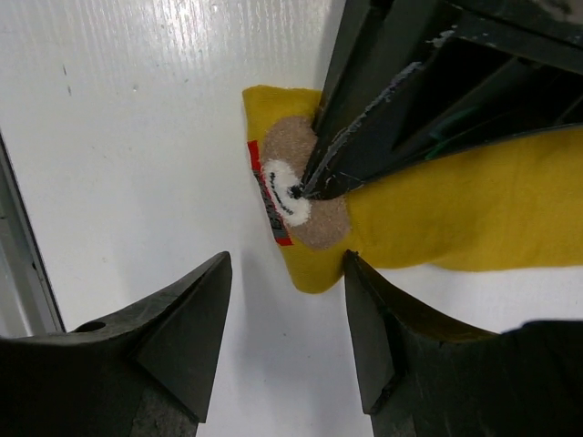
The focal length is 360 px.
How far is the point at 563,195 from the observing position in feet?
0.525

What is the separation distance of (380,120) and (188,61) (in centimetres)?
8.8

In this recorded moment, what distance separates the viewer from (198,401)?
10.2 centimetres

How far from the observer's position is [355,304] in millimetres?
119

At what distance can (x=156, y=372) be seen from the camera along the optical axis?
7.4cm

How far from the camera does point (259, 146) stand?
0.440 ft

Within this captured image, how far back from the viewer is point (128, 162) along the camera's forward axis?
0.158 m

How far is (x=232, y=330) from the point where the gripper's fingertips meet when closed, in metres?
0.061

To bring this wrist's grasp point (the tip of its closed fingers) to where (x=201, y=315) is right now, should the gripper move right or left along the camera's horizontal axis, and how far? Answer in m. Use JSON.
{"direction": "left", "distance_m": 0.023}

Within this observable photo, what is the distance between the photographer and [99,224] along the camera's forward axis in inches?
6.54

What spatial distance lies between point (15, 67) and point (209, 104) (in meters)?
0.080

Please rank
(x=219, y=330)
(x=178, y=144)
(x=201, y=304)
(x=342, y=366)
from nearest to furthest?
1. (x=201, y=304)
2. (x=219, y=330)
3. (x=178, y=144)
4. (x=342, y=366)

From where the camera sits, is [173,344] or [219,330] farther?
[219,330]

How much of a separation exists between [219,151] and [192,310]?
0.081 metres

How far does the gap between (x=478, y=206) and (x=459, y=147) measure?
4.8 cm

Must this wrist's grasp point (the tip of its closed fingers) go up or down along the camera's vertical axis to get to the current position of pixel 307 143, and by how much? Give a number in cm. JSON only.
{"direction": "up", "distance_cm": 4.5}

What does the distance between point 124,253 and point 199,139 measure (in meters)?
0.067

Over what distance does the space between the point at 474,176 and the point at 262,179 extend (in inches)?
3.57

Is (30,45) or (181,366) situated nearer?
(181,366)

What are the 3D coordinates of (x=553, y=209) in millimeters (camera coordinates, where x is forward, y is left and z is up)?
(162, -116, 3)

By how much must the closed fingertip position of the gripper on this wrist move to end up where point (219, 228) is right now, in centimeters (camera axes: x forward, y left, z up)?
(1.9, 3.2, 1.3)

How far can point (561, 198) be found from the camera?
0.526 feet

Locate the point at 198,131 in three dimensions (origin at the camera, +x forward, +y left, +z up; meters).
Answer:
(0.155, 0.044, 0.037)

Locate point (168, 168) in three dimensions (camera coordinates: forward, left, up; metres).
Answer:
(0.159, 0.058, 0.021)

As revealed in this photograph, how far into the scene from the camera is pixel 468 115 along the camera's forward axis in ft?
0.366

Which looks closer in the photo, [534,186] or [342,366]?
[534,186]

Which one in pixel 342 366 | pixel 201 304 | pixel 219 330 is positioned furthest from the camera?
pixel 342 366
